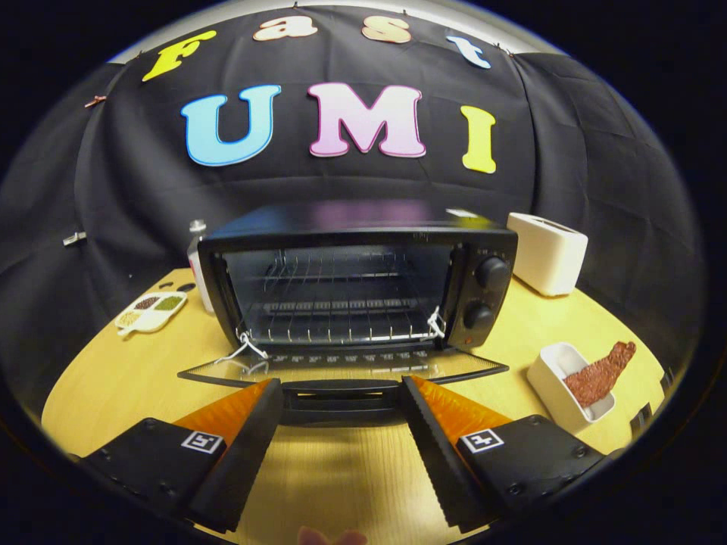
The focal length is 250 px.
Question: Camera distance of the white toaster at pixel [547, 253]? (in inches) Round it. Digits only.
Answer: 17

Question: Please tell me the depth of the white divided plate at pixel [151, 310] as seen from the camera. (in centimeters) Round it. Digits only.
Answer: 36

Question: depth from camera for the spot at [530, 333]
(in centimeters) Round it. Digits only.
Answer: 34

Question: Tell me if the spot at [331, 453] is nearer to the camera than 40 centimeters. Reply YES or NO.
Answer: YES

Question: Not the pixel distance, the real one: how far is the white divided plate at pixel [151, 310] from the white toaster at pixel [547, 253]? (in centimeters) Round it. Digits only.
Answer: 85

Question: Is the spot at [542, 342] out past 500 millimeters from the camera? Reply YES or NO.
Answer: NO

